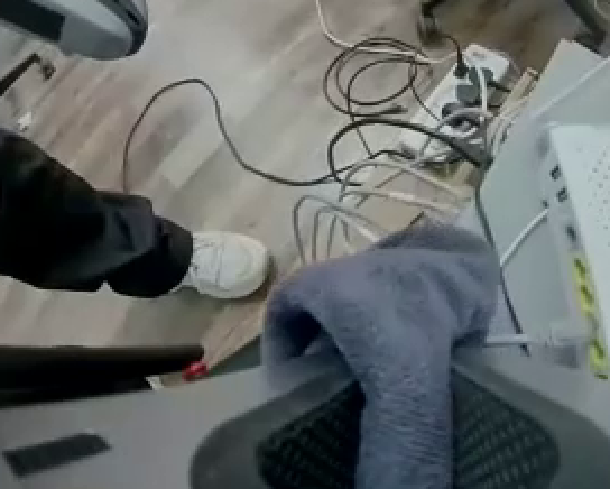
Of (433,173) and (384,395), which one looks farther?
(433,173)

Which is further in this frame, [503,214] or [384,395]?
[503,214]

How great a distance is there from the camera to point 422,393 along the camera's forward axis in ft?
0.298

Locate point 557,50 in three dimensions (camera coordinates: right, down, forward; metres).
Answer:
(0.178, -0.140, 0.172)

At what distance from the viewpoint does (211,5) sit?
34.89 inches

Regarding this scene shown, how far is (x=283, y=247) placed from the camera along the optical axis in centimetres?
63.9

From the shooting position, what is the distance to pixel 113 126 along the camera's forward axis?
86.4 centimetres

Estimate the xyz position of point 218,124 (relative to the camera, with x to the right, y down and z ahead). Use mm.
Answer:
(-202, -259, 752)

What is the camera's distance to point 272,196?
66.8 centimetres

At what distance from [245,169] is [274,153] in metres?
0.068

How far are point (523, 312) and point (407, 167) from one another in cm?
35.8

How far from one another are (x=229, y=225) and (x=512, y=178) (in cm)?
58.1

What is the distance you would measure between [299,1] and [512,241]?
3.017ft

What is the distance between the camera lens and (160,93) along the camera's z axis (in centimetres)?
83.9

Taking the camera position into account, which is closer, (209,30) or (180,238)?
(180,238)

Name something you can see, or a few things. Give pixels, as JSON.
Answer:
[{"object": "cloth", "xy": [391, 353]}]

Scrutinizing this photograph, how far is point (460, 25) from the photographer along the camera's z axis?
0.613 m

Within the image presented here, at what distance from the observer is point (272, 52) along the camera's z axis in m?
0.764
